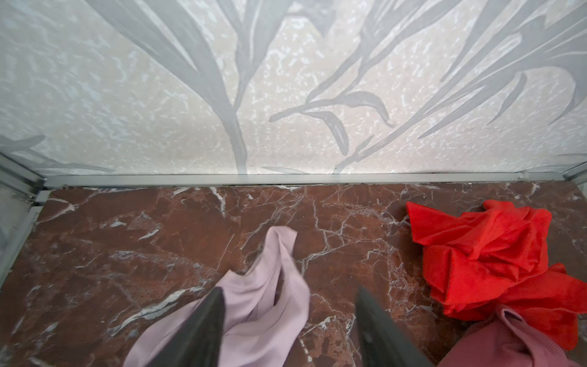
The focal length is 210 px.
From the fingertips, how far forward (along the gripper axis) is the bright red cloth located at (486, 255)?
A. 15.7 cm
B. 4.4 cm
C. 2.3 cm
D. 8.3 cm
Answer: A
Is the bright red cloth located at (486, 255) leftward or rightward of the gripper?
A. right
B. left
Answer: A
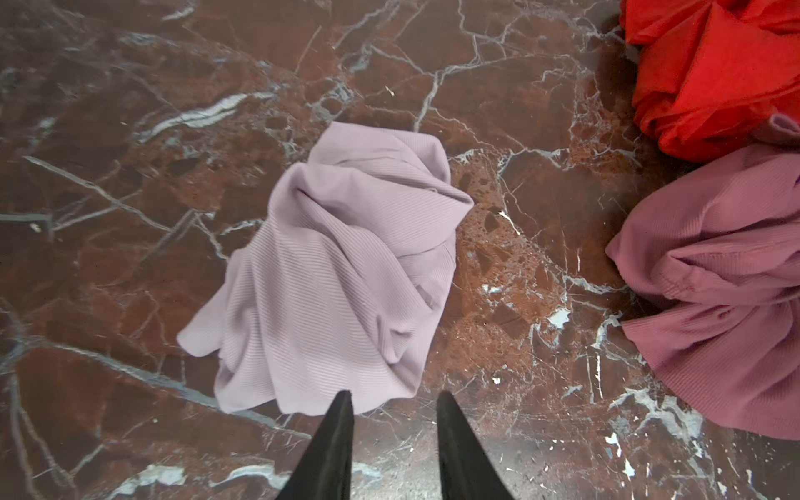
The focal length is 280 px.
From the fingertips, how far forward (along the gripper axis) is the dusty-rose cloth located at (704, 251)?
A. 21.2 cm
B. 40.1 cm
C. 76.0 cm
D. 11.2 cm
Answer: D
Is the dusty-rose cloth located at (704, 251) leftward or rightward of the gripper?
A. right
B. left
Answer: A
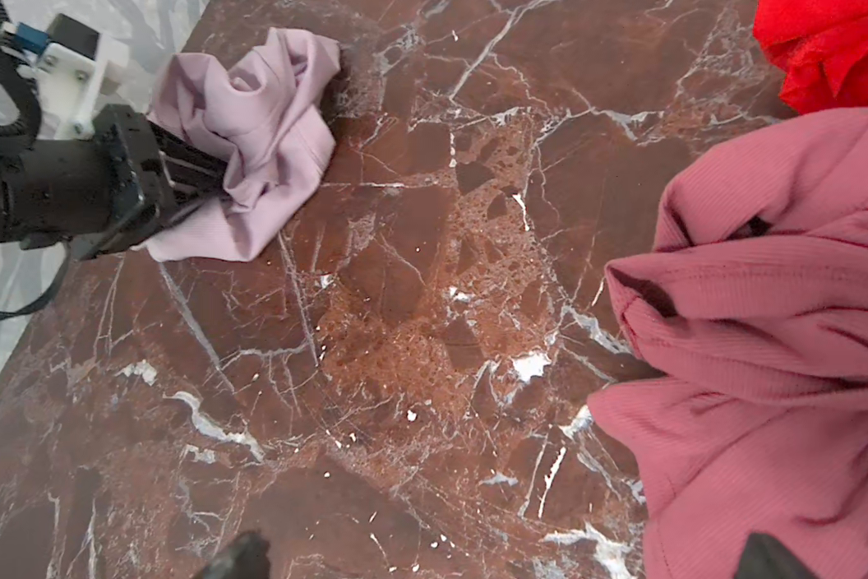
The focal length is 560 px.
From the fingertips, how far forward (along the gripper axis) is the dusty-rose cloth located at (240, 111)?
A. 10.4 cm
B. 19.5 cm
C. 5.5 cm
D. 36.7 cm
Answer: D
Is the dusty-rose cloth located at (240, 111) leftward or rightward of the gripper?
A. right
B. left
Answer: B
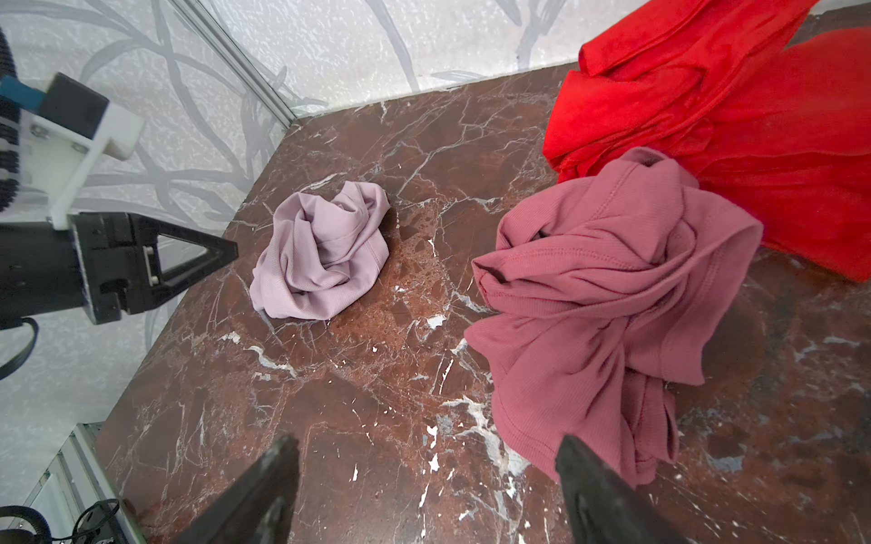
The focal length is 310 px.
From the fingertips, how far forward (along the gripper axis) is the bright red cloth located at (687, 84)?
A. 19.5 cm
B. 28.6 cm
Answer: A
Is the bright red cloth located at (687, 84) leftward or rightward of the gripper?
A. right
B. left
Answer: A
